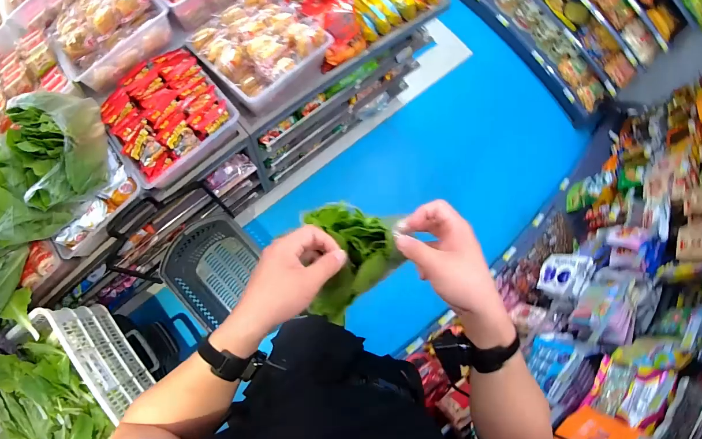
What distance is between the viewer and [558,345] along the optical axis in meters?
0.967

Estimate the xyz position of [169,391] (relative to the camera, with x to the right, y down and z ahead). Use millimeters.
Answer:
(-210, 217, 356)

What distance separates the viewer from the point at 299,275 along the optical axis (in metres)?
0.385

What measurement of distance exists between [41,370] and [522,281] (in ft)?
5.940

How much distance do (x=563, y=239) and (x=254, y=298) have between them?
174.4cm

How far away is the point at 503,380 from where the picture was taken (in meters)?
0.368

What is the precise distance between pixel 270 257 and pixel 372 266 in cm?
14.5

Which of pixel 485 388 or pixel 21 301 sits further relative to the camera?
pixel 21 301

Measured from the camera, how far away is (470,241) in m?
0.385

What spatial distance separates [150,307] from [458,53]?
2254 mm

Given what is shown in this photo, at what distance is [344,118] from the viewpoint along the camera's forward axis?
1.488 m

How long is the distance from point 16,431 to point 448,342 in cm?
119.2

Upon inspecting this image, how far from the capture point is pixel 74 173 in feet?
1.855

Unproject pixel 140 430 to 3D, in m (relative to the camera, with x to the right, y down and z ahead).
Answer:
(-0.225, 0.250, 0.301)

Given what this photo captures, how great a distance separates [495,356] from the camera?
14.70 inches

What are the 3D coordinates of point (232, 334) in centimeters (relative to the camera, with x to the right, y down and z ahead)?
(-12.9, 13.2, 37.0)

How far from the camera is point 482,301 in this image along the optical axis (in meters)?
0.366

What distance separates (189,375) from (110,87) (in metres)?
0.773

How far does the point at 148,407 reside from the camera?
0.345 m
